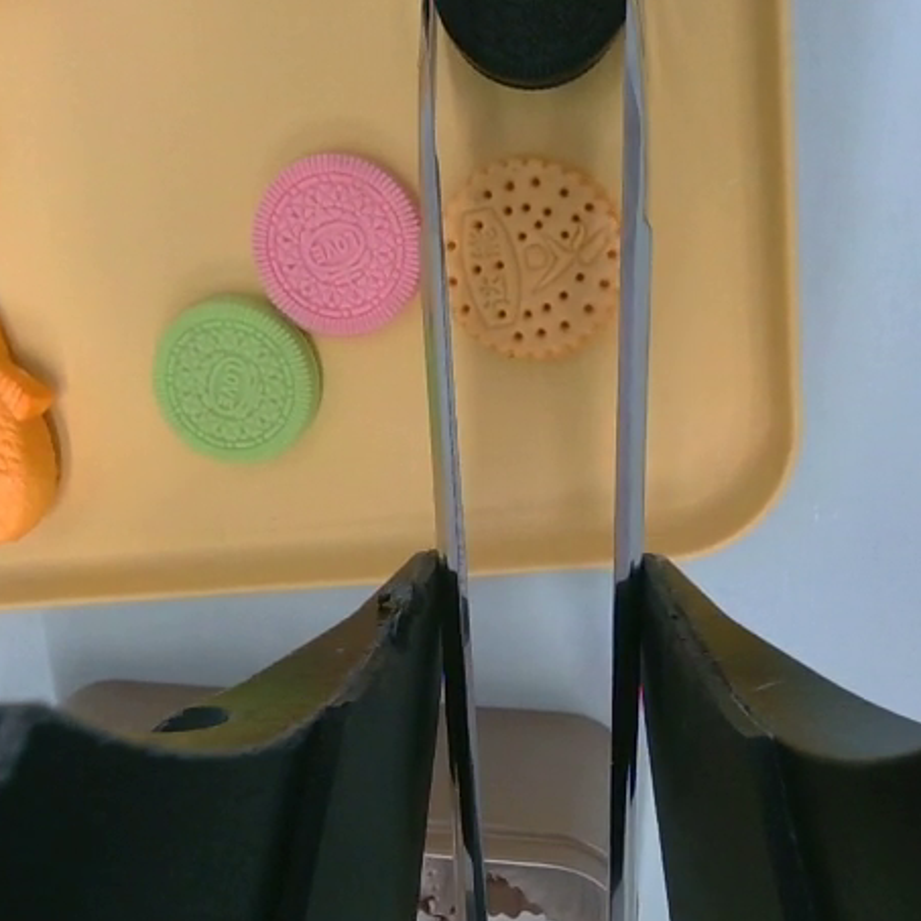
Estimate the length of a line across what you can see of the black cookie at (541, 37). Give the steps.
Actual span: about 3.5 cm
Opposite edges: (450, 37), (615, 37)
Span in the image = 615 - 450 = 165 px
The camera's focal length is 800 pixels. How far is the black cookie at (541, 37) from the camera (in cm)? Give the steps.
Depth = focal length * actual span / span in the image = 800 * 3.5 / 165 = 17.0 cm
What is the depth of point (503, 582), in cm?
22.8
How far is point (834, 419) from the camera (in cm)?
20.9
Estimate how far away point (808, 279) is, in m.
0.199
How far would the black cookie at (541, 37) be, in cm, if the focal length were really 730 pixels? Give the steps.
Depth = focal length * actual span / span in the image = 730 * 3.5 / 165 = 15.5 cm
